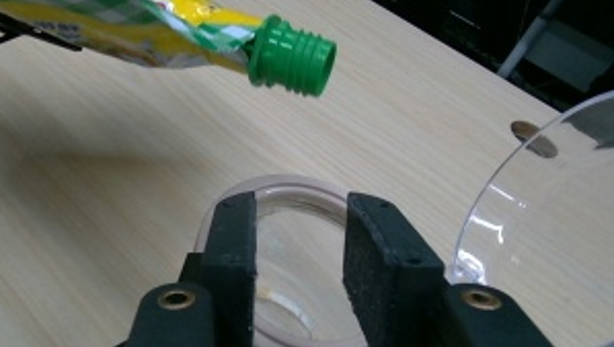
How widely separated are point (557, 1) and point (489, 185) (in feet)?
5.425

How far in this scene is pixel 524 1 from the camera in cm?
180.3

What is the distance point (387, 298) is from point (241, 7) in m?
0.455

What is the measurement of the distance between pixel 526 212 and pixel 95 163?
239 millimetres

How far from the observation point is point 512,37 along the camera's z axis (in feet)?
6.089

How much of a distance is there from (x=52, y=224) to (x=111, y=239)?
3.3 centimetres

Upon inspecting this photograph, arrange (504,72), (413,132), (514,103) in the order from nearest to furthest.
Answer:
(413,132), (514,103), (504,72)

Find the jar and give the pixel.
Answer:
(280,294)

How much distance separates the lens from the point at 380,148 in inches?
14.81

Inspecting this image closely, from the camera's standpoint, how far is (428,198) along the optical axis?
1.147ft

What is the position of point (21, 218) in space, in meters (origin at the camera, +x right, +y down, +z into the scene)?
(-0.157, 0.025, 0.230)

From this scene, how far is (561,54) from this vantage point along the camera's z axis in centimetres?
158.3

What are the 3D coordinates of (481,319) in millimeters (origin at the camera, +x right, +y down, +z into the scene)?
(26, 22, 67)

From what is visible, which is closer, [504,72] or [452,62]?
[452,62]

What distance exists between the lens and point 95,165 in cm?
27.1

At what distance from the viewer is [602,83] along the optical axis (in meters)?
1.114

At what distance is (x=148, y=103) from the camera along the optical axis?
328 millimetres

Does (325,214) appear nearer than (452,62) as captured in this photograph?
Yes
